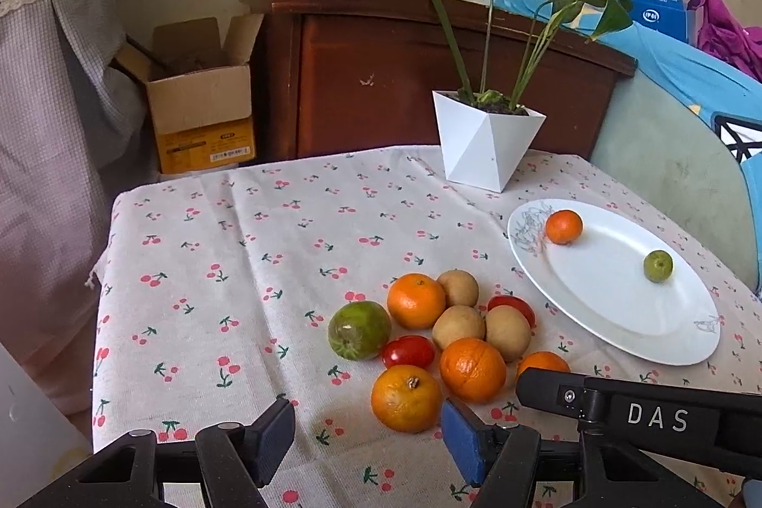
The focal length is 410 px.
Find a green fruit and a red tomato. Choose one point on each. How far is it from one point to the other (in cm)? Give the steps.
Green fruit: at (358, 332), depth ≈ 19.0 cm
Red tomato: at (413, 349), depth ≈ 19.7 cm
Offset across the image ≈ 2.8 cm
Depth offset = 19.7 − 19.0 = 0.7 cm
Distance = √(offset across the image² + depth offset²) = √(2.8² + 0.7²) = 2.9 cm
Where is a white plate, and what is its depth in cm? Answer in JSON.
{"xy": [667, 322], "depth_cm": 25.1}
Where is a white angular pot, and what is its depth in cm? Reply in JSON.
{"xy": [482, 146], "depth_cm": 33.9}
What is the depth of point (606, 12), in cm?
16.2
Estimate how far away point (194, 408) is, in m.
0.17
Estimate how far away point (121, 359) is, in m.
0.18
